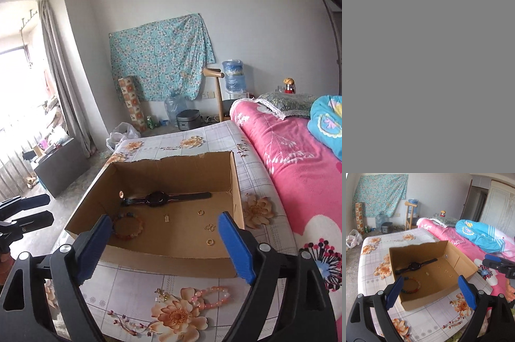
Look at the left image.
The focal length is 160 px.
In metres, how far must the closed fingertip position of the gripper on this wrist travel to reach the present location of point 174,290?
0.20

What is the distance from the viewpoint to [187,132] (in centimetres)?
74.7

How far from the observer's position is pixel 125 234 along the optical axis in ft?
1.13

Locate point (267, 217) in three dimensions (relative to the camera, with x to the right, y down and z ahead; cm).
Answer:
(19.8, 9.3, 27.7)

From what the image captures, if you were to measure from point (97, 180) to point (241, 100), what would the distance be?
85.2cm

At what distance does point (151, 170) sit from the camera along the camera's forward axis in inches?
15.36

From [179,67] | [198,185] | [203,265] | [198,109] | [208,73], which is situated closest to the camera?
[203,265]

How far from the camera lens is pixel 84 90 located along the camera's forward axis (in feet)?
4.93

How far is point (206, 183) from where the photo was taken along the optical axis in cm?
38.0

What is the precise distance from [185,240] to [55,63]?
211.5 centimetres

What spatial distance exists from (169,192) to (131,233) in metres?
0.14

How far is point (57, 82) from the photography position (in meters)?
1.32

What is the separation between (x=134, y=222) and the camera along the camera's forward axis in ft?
1.21

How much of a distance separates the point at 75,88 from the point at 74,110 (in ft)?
0.90

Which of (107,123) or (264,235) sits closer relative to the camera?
(264,235)

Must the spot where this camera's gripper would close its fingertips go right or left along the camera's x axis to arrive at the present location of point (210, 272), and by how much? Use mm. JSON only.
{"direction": "right", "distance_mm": 65}

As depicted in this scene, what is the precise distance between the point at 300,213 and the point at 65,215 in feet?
4.95

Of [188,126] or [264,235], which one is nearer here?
[264,235]

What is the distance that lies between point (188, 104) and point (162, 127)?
0.48 m

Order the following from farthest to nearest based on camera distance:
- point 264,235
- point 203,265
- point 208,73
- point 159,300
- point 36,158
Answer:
point 36,158 → point 208,73 → point 264,235 → point 159,300 → point 203,265

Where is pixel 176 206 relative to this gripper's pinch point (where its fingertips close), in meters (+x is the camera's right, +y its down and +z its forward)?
(0.019, 0.047, 0.255)

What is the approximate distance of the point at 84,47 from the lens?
1258 millimetres

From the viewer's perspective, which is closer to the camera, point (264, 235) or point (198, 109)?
point (264, 235)

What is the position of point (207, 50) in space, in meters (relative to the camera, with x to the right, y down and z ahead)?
(0.472, -1.486, 1.547)

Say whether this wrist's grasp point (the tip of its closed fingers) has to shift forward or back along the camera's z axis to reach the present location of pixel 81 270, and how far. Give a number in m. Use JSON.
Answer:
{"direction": "back", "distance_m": 0.071}

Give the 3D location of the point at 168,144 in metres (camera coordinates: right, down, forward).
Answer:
(-0.012, -0.113, 0.677)

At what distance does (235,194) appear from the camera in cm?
26.9
